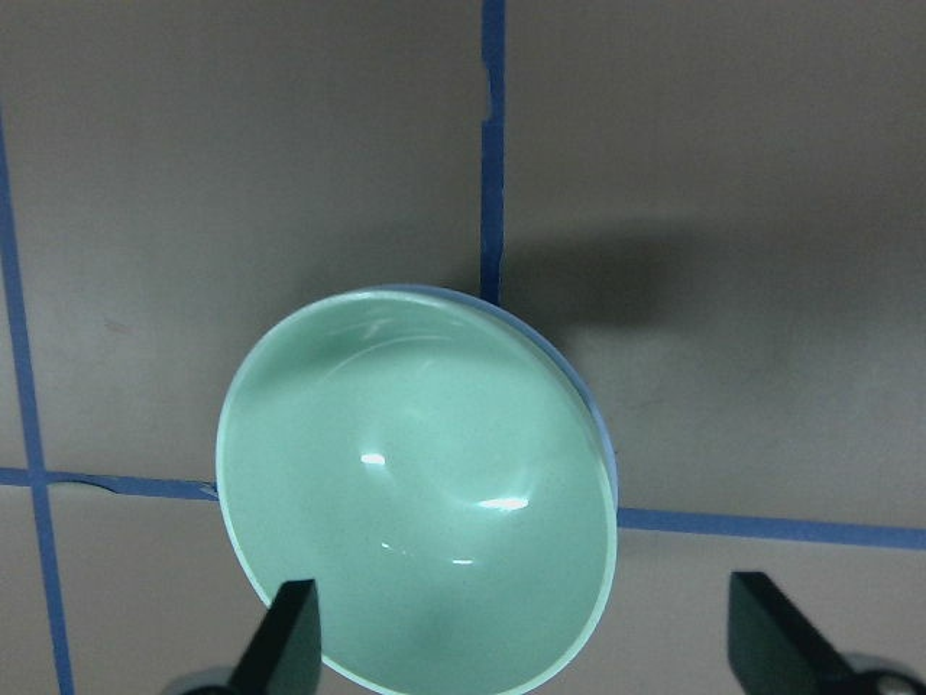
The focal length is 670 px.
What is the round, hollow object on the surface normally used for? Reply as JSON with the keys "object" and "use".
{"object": "bowl", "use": "holding or serving food"}

Along the gripper's pointing direction, how far is the fingertip plane from the green bowl at [421, 494]?
5.5 inches

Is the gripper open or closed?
Open

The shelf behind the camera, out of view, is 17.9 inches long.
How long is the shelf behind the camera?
17.9 inches

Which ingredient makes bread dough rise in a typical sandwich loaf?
Yeast

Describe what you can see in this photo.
A shiny pale green bowl sits on a plain greyish surface marked with blue lines. The bowl looks empty, with a few bright reflections inside it. Two dark gripper fingers show at the bottom of the view.

